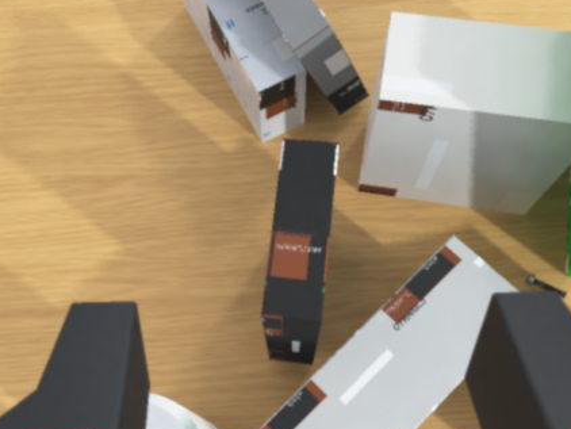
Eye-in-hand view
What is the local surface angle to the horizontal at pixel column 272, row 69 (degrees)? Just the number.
0
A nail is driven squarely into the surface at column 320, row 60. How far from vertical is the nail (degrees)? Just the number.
90
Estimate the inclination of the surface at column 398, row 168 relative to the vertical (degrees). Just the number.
0
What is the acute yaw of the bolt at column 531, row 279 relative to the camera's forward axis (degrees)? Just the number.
62
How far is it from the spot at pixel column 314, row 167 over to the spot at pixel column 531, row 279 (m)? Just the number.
0.17
